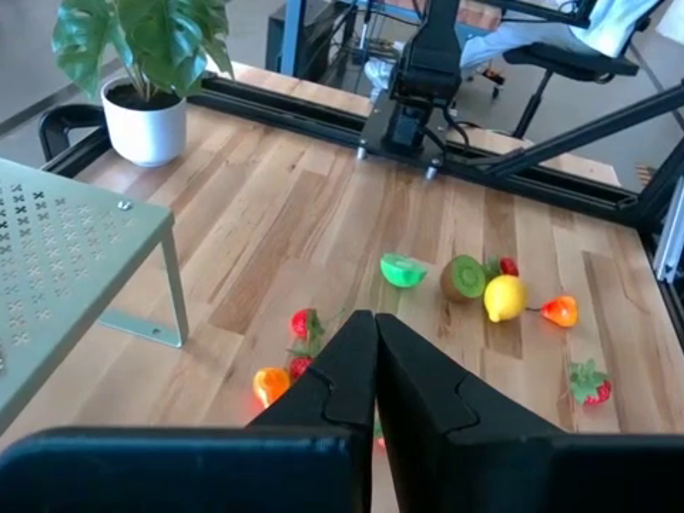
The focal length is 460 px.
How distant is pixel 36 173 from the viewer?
0.307 metres

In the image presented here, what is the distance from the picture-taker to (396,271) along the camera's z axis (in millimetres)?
487

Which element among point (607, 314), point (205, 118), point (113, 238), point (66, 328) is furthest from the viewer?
point (205, 118)

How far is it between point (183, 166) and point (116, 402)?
0.334 metres

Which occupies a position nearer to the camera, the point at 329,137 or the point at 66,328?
the point at 66,328

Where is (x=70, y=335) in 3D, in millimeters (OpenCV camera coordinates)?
(-137, 40, 228)

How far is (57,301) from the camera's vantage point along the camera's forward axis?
0.237m

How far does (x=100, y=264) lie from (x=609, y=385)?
429 millimetres

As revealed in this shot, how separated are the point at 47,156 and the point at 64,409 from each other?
37.9cm

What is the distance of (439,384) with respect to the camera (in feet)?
0.231

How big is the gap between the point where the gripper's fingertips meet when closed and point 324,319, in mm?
347

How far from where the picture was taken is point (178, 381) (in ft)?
1.244

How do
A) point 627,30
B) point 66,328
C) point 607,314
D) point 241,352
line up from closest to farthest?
point 66,328 → point 241,352 → point 607,314 → point 627,30

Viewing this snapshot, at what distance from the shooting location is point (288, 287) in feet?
1.562

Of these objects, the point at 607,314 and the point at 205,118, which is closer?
the point at 607,314

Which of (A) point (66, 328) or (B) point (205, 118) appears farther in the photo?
(B) point (205, 118)

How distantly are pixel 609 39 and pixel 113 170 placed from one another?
5.456 feet

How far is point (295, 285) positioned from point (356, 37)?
2460mm

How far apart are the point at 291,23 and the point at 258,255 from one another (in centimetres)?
140.3

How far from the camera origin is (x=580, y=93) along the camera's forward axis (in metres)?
3.160

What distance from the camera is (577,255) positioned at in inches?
23.60

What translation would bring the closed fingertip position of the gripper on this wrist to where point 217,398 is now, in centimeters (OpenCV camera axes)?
(-11.0, 9.7, 26.5)

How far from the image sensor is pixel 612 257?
23.98 inches

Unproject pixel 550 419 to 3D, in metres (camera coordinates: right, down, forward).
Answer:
(0.187, 0.147, 0.415)

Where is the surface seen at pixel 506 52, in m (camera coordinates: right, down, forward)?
(0.627, -0.781, 1.772)

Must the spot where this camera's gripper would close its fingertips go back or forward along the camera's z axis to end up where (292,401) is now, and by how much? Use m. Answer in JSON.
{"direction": "back", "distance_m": 0.045}

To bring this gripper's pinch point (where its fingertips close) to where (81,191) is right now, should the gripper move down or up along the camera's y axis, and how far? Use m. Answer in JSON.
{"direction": "up", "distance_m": 0.063}
